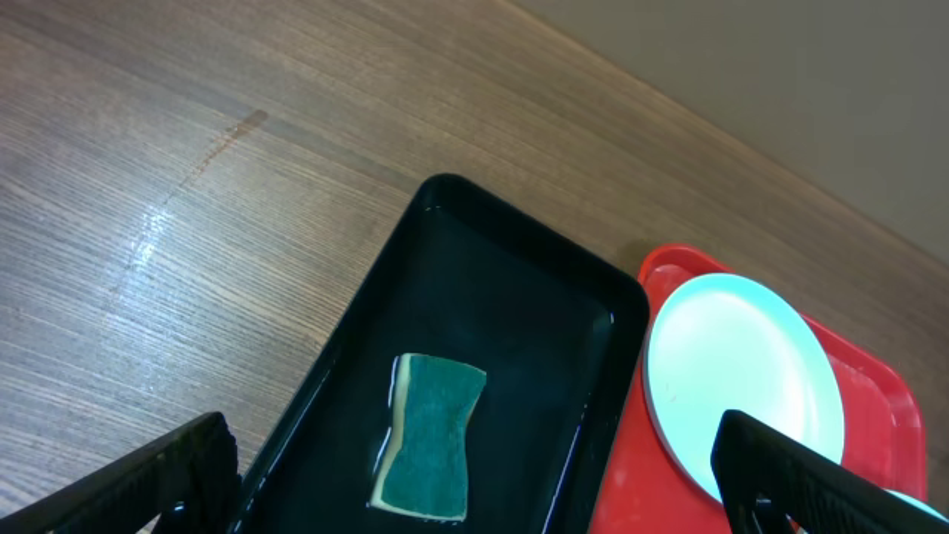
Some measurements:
Is the strip of image to the left of the red tray @ (650, 502) wider than the strip to its right?
Options: yes | no

yes

To push the red tray @ (650, 502) off the farther of the photo's left and right edges, which side of it do I poke, left or right?
Options: left | right

right

